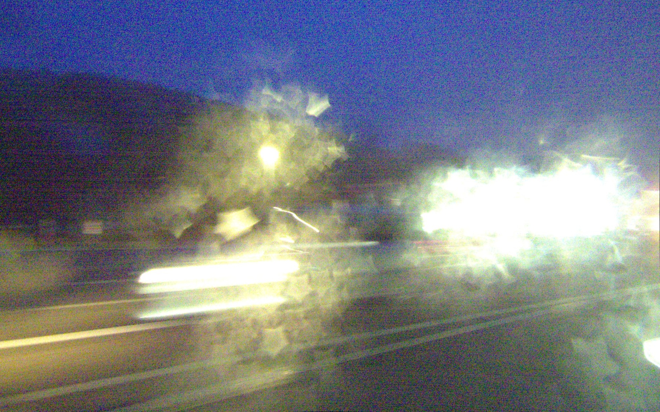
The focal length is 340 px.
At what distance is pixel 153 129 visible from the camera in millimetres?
43252

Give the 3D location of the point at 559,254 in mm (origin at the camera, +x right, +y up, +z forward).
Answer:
(7167, -1409, 10687)

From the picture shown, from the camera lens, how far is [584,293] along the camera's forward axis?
6.04 meters

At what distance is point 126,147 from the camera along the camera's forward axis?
45.7 m

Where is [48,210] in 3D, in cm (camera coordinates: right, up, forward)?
(-5417, -31, 6464)

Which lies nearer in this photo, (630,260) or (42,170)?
(630,260)

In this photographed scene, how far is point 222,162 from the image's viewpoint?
34.6 metres

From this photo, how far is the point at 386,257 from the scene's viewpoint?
15.9 feet

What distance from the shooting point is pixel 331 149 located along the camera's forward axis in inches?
1697

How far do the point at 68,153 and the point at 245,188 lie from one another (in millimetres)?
53878

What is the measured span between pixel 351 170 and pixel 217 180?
1610 centimetres

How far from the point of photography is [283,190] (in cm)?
5049

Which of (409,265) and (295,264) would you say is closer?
(295,264)

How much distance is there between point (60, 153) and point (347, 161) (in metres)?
60.4

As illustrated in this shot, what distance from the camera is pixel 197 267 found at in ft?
23.6

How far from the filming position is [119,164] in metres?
43.4

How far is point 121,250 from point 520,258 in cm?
1137

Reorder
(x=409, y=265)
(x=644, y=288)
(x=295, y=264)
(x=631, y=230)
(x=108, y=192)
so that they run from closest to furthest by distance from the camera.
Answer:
(x=295, y=264) < (x=409, y=265) < (x=644, y=288) < (x=631, y=230) < (x=108, y=192)

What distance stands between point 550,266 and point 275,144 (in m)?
34.2

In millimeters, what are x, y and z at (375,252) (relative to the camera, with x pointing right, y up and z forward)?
(619, -610, 4818)

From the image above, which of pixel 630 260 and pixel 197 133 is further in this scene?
pixel 197 133

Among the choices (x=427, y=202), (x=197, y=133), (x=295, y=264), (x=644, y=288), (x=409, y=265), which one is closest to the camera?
(x=295, y=264)

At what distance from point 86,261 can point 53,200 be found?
3017 inches
